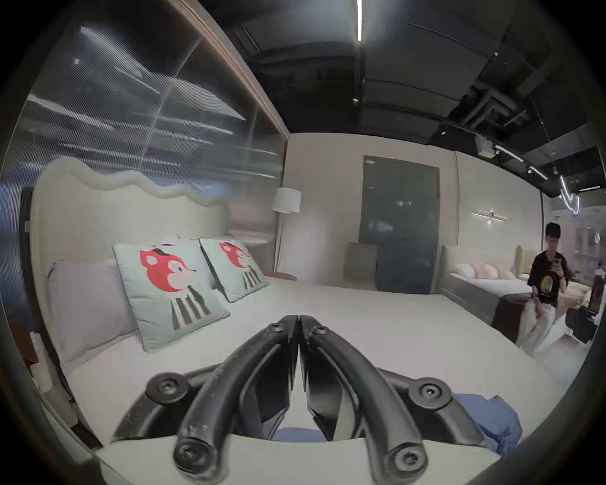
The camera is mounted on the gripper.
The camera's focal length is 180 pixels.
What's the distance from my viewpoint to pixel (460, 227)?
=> 2.40 meters
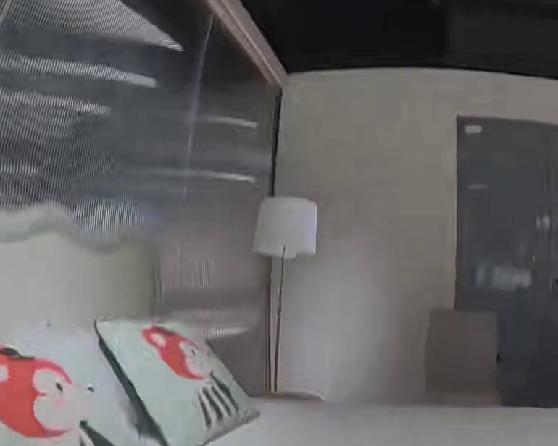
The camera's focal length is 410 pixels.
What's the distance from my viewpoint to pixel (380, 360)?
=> 2.74 meters
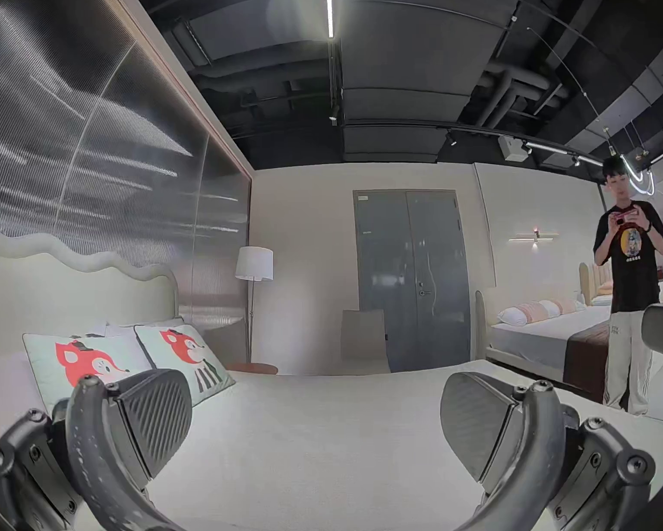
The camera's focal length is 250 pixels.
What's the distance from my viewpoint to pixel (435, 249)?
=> 2.95 meters
